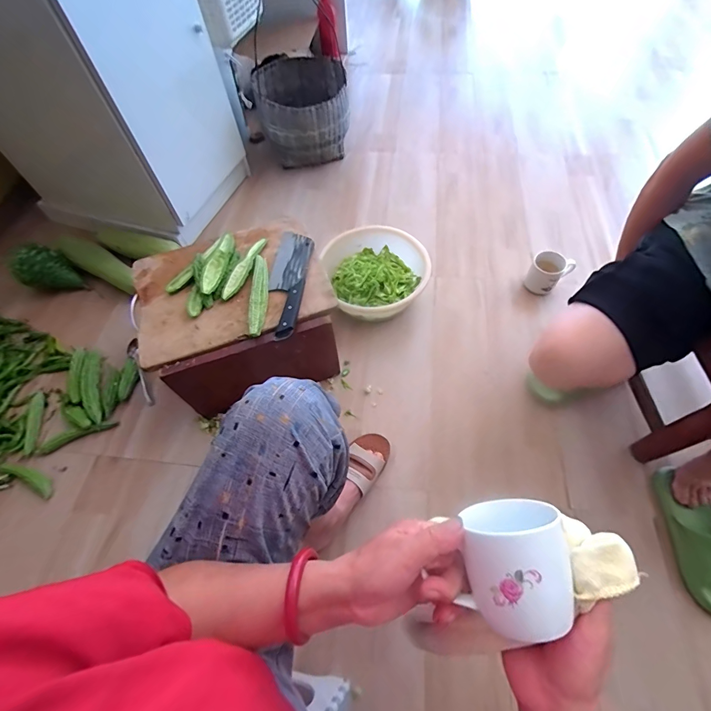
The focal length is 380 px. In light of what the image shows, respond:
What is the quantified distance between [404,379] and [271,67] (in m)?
1.159

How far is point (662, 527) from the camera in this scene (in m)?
0.703

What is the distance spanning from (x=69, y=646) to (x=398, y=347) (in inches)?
33.33

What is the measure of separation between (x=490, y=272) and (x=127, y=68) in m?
0.991

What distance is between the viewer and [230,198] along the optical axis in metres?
1.266

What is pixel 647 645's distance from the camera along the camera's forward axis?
61.9 cm

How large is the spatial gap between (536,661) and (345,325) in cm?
79.2

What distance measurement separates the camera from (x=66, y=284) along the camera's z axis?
1.089 metres

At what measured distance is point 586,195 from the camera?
1188 mm

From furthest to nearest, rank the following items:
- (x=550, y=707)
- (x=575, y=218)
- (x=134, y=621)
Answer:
1. (x=575, y=218)
2. (x=550, y=707)
3. (x=134, y=621)

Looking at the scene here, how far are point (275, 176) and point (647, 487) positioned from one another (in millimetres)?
1361

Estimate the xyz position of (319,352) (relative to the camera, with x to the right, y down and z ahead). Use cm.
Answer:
(-8.0, -0.6, 83.1)

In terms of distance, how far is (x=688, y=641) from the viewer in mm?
615

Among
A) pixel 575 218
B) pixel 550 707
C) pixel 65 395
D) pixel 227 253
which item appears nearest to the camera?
pixel 550 707

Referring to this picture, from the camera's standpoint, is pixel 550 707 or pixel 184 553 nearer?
pixel 550 707

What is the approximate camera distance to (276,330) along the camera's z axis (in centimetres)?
71.6

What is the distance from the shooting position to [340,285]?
100.1 cm

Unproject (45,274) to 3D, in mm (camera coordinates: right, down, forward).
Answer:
(-875, -229, 1059)

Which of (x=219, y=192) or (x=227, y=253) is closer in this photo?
(x=227, y=253)

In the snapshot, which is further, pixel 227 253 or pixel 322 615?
pixel 227 253

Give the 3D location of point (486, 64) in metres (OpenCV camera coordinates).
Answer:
(0.565, -1.256, 1.619)

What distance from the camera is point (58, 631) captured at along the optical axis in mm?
208

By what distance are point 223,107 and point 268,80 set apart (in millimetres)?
238
